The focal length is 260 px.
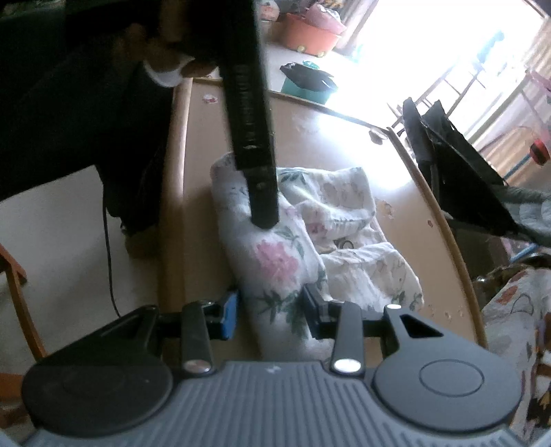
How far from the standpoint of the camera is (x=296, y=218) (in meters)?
0.178

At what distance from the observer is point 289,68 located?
919 mm

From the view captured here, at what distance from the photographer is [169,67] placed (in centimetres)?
12.2

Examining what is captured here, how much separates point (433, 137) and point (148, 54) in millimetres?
750

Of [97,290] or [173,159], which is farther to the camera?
[97,290]

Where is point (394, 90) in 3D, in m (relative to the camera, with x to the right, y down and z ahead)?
(1.355, -1.583, 2.301)

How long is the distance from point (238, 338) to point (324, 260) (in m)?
0.080

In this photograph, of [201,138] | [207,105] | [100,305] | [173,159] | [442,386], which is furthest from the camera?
[100,305]

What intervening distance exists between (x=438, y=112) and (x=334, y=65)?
1.554 m

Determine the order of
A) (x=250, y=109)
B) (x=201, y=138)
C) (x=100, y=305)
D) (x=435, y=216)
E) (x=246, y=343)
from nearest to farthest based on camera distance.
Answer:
(x=250, y=109), (x=246, y=343), (x=201, y=138), (x=435, y=216), (x=100, y=305)

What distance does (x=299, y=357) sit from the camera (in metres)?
0.135

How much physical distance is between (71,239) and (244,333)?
0.626 meters

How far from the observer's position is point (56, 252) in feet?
1.588

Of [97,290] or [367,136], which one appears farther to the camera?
[97,290]

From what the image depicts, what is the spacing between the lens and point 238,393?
4.5 centimetres

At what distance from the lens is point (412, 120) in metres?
0.624

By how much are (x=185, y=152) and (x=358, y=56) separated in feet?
10.474

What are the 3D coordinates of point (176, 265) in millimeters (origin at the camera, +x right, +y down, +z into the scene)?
(-63, 22, 159)

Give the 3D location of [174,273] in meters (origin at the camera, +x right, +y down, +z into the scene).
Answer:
(-0.063, 0.026, 0.155)

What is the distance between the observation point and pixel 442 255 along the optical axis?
29.9cm

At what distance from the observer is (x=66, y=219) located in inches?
21.15

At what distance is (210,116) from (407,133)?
68.2 centimetres

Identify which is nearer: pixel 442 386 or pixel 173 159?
pixel 442 386
